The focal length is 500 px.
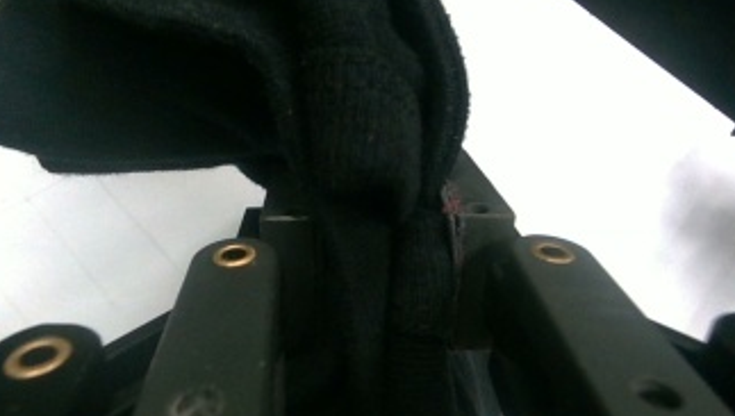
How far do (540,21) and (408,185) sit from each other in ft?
1.259

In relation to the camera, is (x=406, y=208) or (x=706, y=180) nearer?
(x=406, y=208)

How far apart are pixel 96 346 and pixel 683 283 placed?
0.344m

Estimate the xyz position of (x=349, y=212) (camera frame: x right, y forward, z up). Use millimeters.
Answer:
(-3, 80, -1)

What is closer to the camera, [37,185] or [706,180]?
[37,185]

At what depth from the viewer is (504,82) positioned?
35.8cm

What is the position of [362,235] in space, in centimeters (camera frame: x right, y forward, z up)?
(-0.1, 8.1, -0.4)

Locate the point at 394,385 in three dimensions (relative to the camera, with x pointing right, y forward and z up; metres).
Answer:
(0.004, 0.083, -0.030)

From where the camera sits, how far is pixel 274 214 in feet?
0.283

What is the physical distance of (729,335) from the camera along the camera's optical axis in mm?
65

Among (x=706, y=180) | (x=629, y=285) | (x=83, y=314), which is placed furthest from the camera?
(x=706, y=180)

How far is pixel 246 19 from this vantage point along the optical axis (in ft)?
0.254

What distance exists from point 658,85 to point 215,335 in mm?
447

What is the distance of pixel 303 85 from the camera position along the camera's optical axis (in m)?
0.076

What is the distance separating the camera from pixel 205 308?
65 mm

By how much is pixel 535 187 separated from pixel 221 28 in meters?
0.275

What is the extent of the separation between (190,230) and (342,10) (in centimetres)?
18.7

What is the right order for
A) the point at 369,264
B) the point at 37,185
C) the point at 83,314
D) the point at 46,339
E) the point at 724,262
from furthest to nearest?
1. the point at 724,262
2. the point at 37,185
3. the point at 83,314
4. the point at 369,264
5. the point at 46,339

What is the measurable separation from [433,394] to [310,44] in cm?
6.0

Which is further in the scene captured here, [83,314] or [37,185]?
[37,185]

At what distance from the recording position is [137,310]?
21.2 centimetres

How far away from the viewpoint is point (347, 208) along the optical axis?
80 mm

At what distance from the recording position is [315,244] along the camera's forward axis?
0.085m
